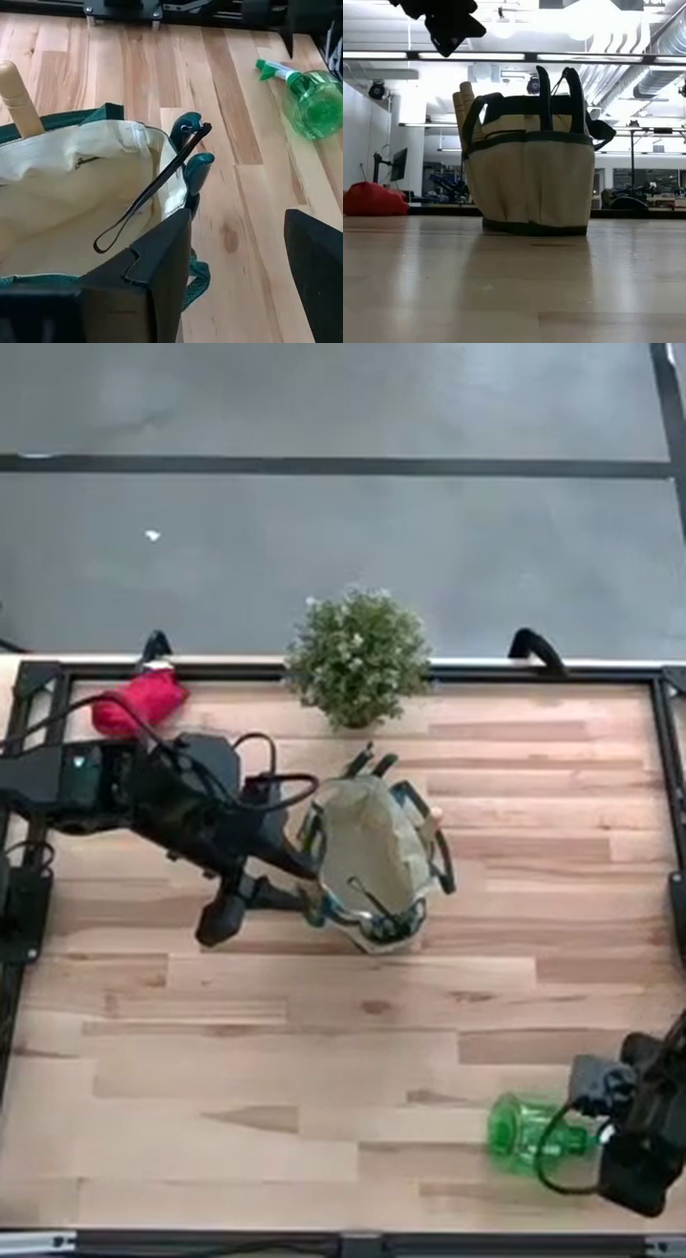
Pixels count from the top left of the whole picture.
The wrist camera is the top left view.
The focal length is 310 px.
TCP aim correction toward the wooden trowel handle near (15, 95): Left: 139 millimeters, then up: 35 millimeters.
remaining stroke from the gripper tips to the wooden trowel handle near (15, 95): 110 millimeters.
